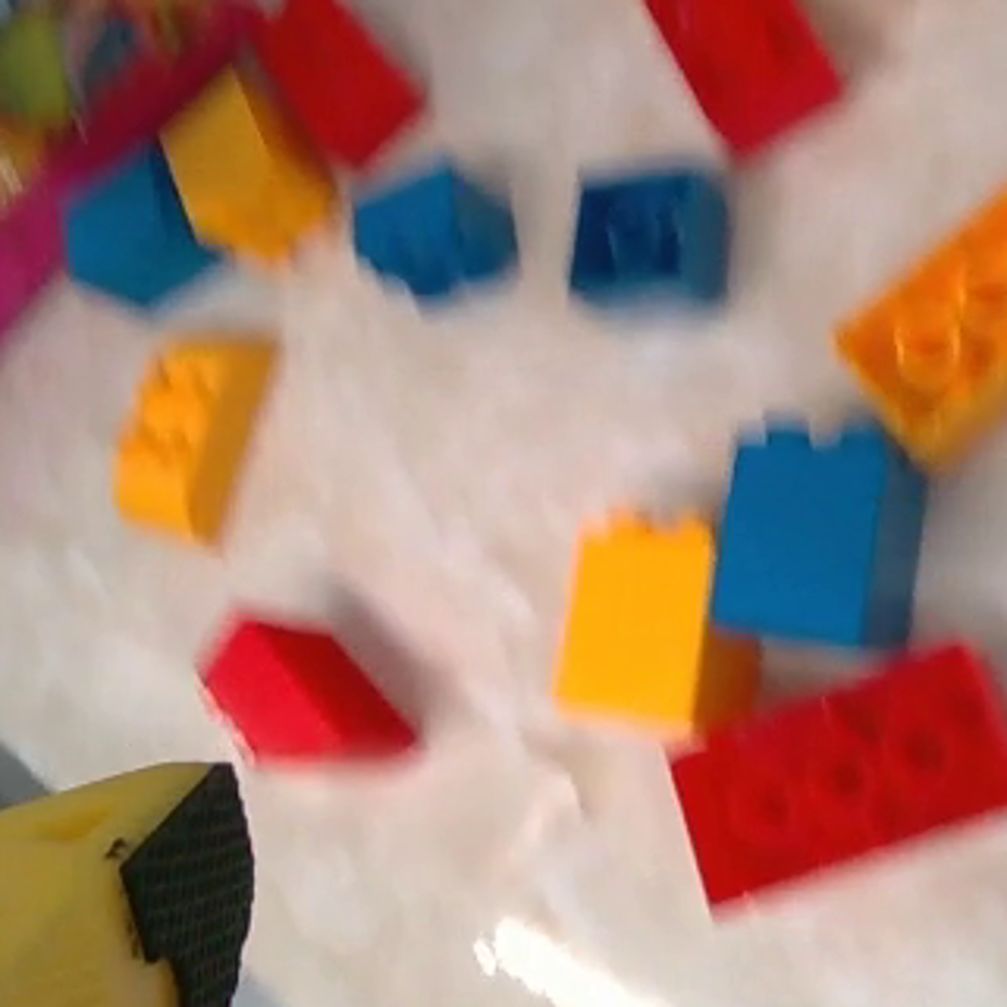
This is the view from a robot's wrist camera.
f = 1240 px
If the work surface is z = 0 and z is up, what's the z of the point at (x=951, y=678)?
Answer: 0.02 m.
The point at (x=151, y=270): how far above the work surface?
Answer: 0.02 m.
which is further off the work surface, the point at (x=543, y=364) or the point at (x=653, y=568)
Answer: The point at (x=653, y=568).
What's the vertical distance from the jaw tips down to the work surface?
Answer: 0.17 m.
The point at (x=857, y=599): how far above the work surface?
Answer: 0.03 m.
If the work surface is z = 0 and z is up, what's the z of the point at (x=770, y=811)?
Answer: 0.02 m.
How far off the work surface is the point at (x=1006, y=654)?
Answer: 0.00 m.
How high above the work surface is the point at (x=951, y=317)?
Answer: 0.02 m.
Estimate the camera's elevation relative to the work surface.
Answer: 0.25 m.
